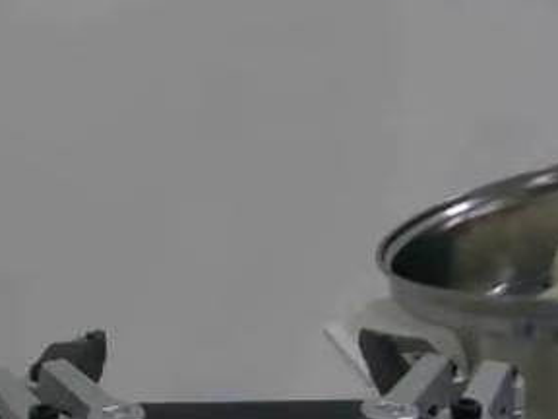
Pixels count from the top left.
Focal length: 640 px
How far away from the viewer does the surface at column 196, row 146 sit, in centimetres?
62.5
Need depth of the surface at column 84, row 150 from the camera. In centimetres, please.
60.7
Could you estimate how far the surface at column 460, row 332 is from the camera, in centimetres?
28.7
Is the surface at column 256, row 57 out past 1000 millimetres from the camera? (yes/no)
no
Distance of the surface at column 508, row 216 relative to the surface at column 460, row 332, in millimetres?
210
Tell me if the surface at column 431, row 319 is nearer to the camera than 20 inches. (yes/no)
yes
